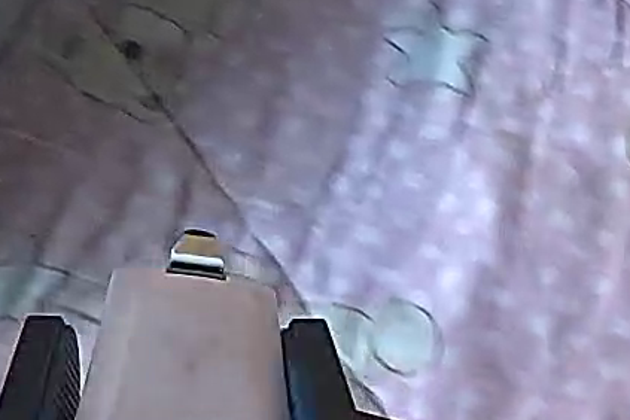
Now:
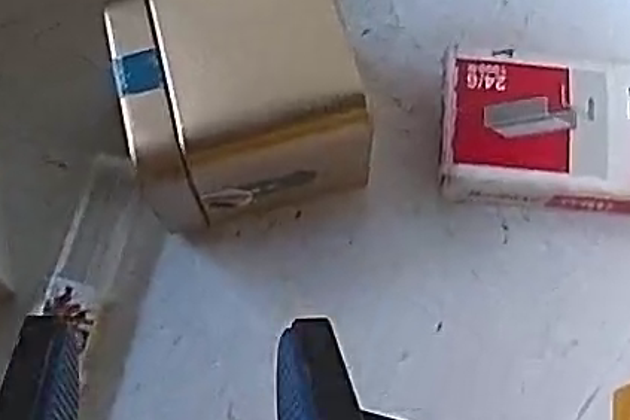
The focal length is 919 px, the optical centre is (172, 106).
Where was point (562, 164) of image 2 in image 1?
out of view
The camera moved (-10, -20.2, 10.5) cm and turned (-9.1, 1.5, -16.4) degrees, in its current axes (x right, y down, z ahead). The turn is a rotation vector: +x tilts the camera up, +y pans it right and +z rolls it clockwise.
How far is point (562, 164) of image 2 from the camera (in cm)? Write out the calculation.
Match in image 1: out of view, so can't triangulate
Estimated depth ≈ 20.5 cm
